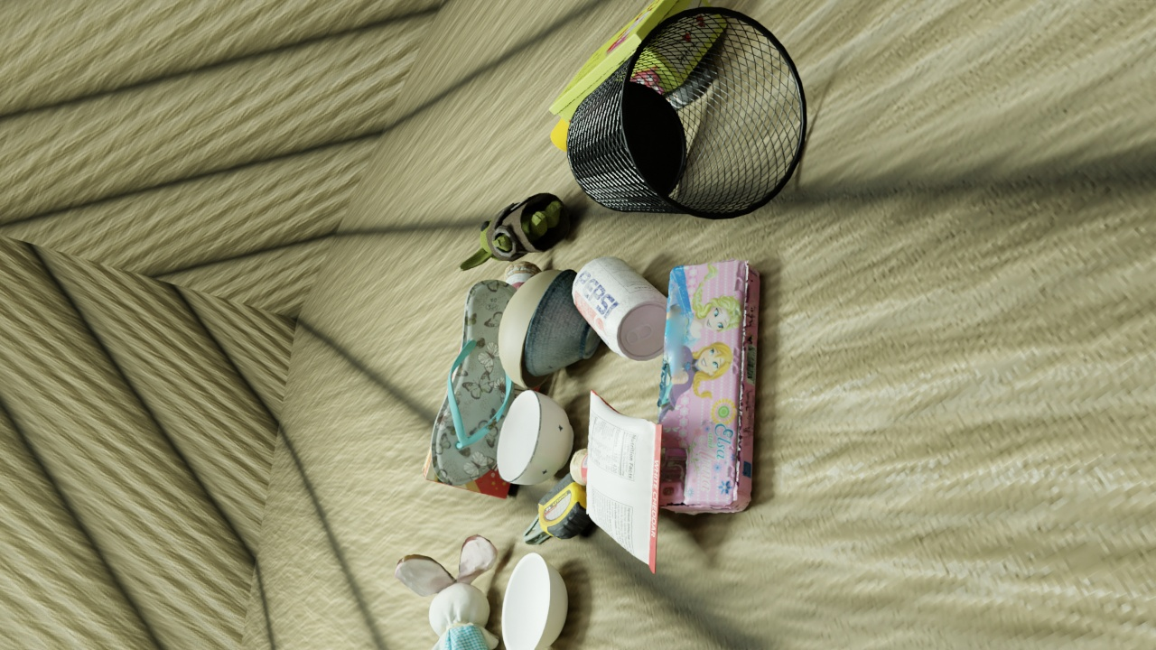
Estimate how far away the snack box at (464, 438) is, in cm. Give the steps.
Edges: (477, 341), (441, 484)
Actual span ≈ 19.7 cm
Apparent span = √((477 − 441)² + (484 − 341)²) = 147 px
Focal length ≈ 830 px
Distance = focal length × actual span / apparent span = 830 × 19.7 / 147 = 111.2 cm
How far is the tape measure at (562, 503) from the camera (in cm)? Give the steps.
Edges: (566, 475), (566, 539)
Actual span ≈ 7.0 cm
Apparent span = 539 − 475 = 64 px
Distance = focal length × actual span / apparent span = 830 × 7.0 / 64 = 90.8 cm
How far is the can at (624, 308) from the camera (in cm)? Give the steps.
Edges: (578, 270), (663, 347)
Actual span ≈ 12.5 cm
Apparent span = √((663 − 578)² + (347 − 270)²) = 115 px
Distance = focal length × actual span / apparent span = 830 × 12.5 / 115 = 90.2 cm
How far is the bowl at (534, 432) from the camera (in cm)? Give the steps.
Edges: (534, 391), (534, 485)
Actual span ≈ 11.4 cm
Apparent span = 485 − 391 = 94 px
Distance = focal length × actual span / apparent span = 830 × 11.4 / 94 = 100.7 cm
